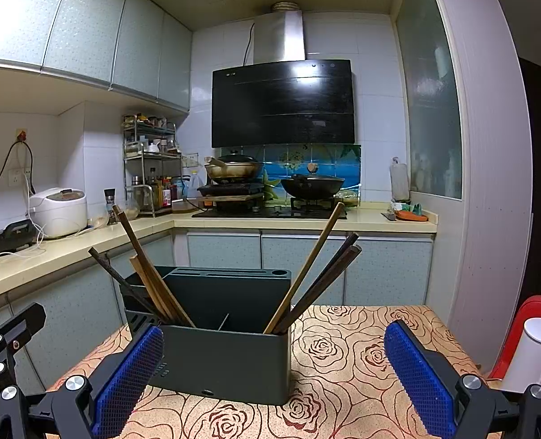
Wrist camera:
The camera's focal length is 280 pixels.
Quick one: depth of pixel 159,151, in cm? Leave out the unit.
151.1
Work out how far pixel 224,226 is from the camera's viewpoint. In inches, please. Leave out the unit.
47.8
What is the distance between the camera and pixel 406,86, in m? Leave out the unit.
1.398
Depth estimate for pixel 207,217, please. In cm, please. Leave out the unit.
131.6
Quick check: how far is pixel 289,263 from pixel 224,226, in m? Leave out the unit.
0.330
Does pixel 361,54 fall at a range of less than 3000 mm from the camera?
Yes
